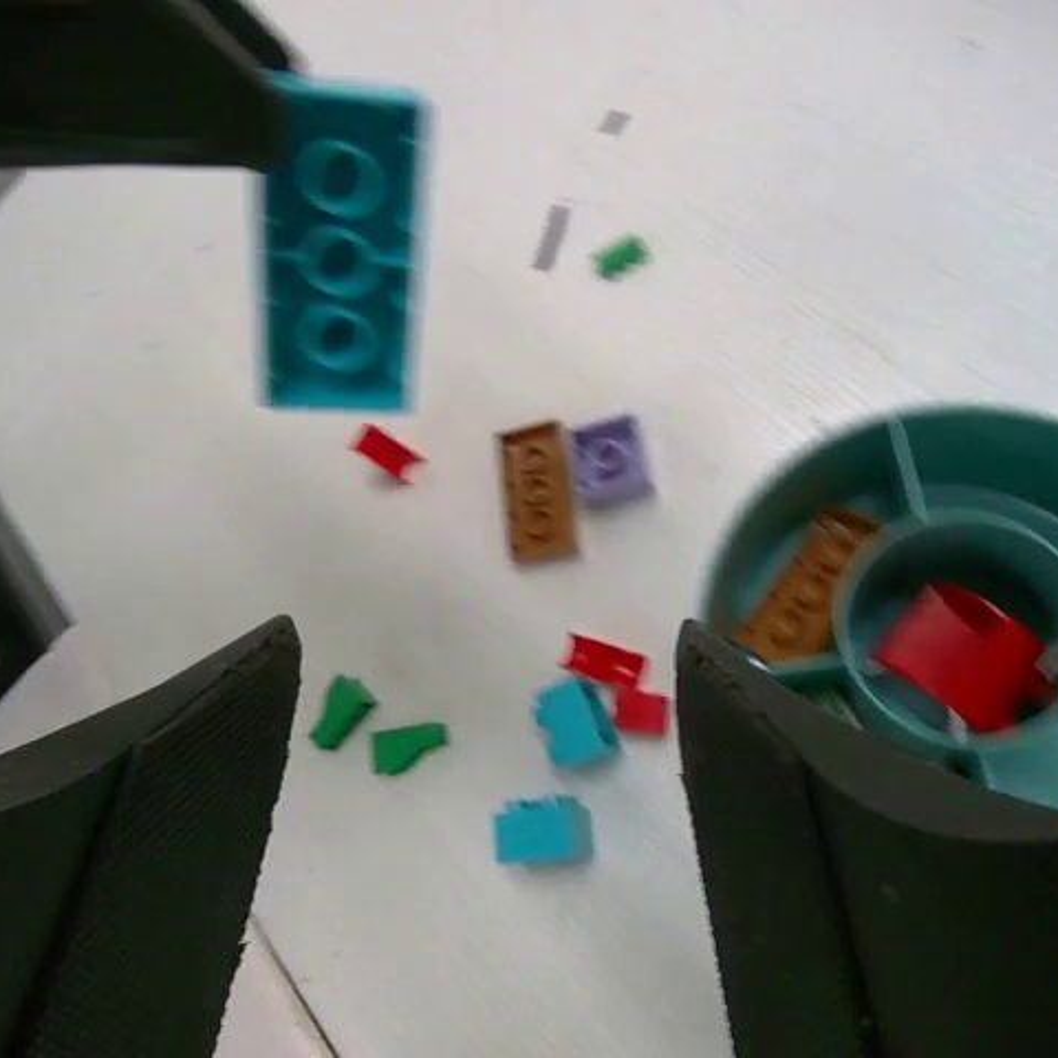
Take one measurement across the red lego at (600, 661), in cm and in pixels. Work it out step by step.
Actual span ≈ 3.0 cm
Opposite edges: (572, 652), (639, 674)
Apparent span = √((639 − 572)² + (674 − 652)²) = 71 px
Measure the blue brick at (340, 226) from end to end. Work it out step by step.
Actual span ≈ 6.2 cm
Opposite edges: (330, 407), (349, 84)
Apparent span = √((349 − 330)² + (407 − 84)²) = 324 px
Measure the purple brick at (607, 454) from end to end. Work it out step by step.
Actual span ≈ 3.7 cm
Opposite edges: (599, 421), (619, 500)
Apparent span = √((619 − 599)² + (500 − 421)²) = 81 px
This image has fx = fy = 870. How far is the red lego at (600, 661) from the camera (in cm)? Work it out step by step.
Distance = focal length × actual span / apparent span = 870 × 3.0 / 71 = 36.8 cm
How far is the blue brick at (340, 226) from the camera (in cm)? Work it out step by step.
Distance = focal length × actual span / apparent span = 870 × 6.2 / 324 = 16.6 cm
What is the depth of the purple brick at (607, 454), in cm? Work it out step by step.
Distance = focal length × actual span / apparent span = 870 × 3.7 / 81 = 39.7 cm
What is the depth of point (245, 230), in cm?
53.8
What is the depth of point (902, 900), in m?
0.060
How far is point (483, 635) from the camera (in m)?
0.403
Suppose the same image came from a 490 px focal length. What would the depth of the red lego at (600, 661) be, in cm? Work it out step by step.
Distance = focal length × actual span / apparent span = 490 × 3.0 / 71 = 20.7 cm
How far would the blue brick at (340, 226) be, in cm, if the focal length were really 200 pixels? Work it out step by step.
Distance = focal length × actual span / apparent span = 200 × 6.2 / 324 = 3.8 cm
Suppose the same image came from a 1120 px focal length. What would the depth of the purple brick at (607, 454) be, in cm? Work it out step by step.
Distance = focal length × actual span / apparent span = 1120 × 3.7 / 81 = 51.2 cm
